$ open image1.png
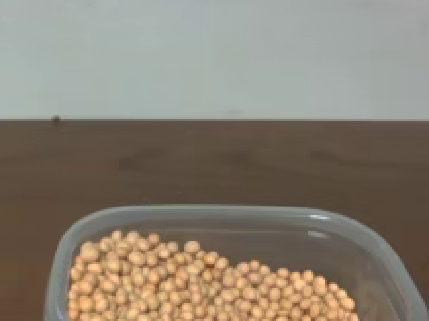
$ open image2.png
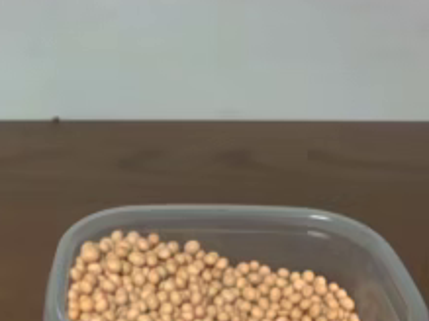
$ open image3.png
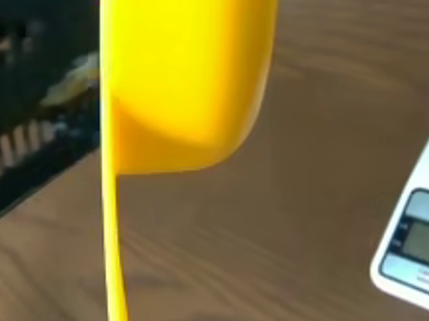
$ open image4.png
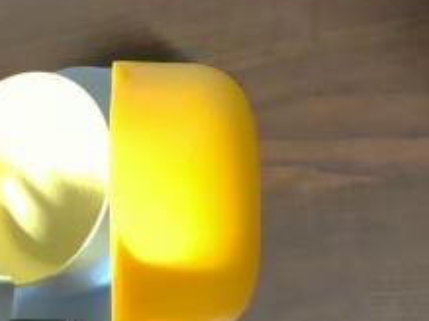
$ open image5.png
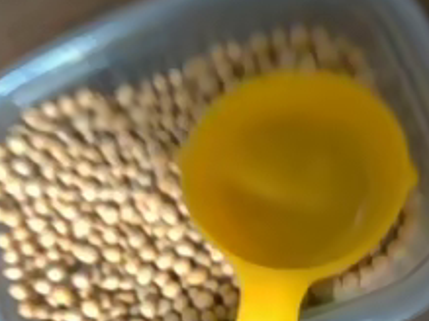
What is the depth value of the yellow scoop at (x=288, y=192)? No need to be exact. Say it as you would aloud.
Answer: Eight inches.
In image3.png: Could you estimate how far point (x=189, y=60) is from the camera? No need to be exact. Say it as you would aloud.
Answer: Four inches.
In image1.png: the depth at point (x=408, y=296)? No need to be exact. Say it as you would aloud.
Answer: Eleven inches.
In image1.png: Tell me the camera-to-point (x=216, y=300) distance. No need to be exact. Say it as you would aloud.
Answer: Twelve inches.
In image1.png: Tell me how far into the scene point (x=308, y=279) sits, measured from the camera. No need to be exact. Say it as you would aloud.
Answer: Thirteen inches.
